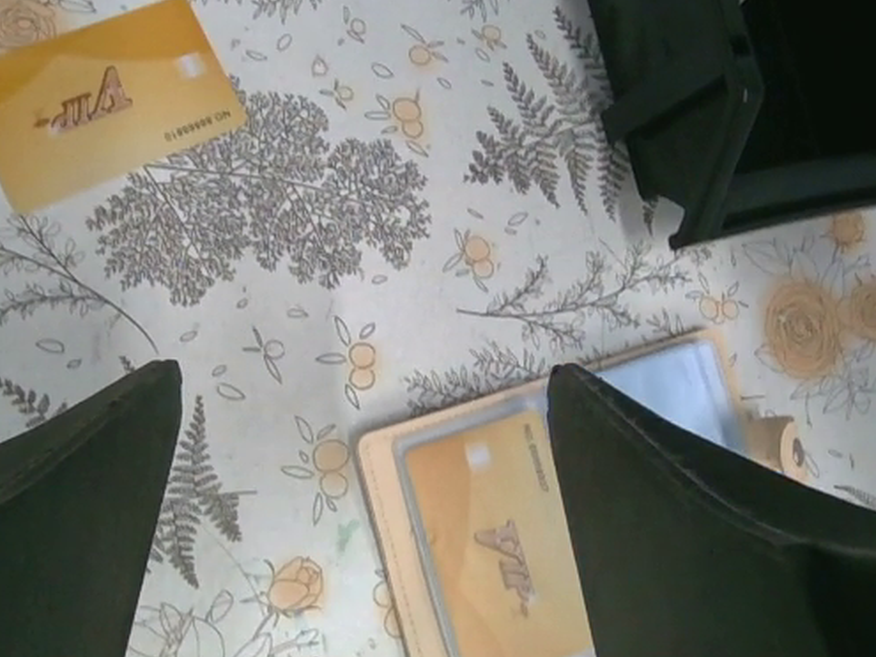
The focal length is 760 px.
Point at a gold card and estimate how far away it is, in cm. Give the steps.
Location: (105, 96)
Edge pixels: (72, 32), (128, 170)
Size in pixels = √((128 − 72)² + (170 − 32)²) = 149 px
Real size ≈ 5.3 cm
Distance = focal length × real size ÷ size in pixels = 760 × 5.3 ÷ 149 = 27.0 cm
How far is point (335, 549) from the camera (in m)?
0.259
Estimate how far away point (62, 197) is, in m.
0.254
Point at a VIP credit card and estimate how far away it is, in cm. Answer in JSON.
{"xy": [480, 471], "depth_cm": 26.7}
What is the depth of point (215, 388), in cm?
25.7
